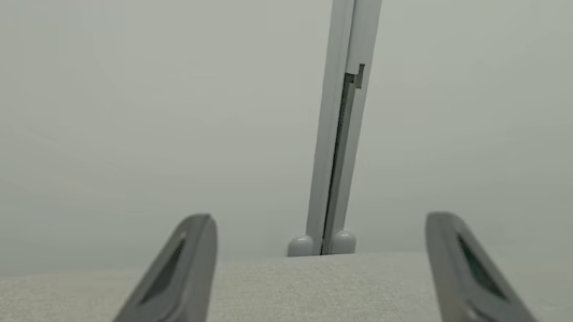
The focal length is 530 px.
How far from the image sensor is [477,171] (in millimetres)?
828

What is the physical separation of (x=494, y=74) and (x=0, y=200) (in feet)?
2.264

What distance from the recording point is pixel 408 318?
394 mm

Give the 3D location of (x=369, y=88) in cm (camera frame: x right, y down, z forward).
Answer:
(11.9, -10.3, 74.2)

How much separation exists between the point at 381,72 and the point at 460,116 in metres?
0.151

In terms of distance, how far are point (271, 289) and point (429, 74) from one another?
451mm

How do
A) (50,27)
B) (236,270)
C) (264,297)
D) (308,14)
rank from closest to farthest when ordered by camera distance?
(264,297) < (236,270) < (50,27) < (308,14)

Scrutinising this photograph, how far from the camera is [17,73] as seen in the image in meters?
0.617

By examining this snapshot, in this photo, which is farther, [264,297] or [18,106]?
[18,106]

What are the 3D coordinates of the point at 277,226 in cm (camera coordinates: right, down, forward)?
(-1.2, 9.5, 76.9)

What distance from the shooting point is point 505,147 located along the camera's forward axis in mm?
821

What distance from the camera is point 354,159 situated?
0.777m

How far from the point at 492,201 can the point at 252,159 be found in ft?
1.379

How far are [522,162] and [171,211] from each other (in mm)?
560

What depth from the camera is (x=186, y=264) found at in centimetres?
8.8

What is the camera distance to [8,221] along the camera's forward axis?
0.672 m

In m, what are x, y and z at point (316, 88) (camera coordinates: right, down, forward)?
(0.041, -0.098, 0.712)

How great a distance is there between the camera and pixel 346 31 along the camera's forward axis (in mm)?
700

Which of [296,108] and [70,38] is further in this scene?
[296,108]

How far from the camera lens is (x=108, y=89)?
647 mm

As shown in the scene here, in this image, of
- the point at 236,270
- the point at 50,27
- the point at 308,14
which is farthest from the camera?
the point at 308,14

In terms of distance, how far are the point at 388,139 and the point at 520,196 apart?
278 mm

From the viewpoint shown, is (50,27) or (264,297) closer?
(264,297)
